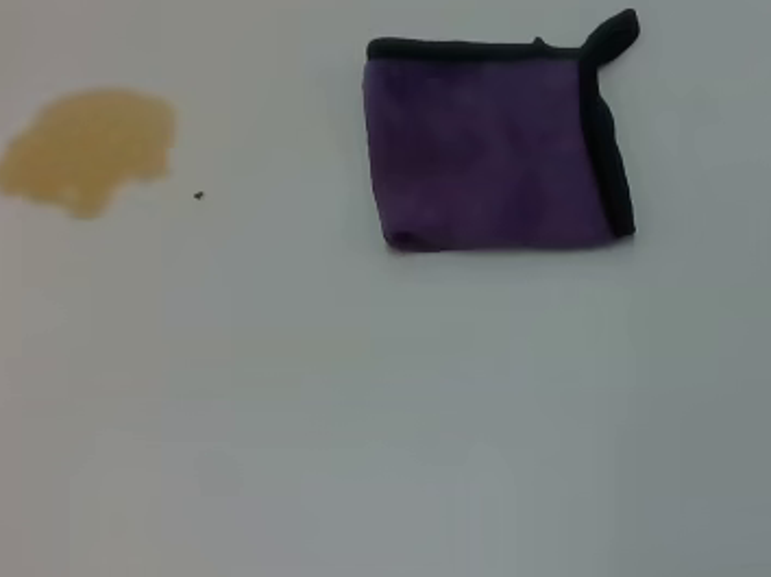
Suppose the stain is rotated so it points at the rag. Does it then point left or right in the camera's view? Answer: Right
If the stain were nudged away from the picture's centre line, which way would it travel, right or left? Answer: Left
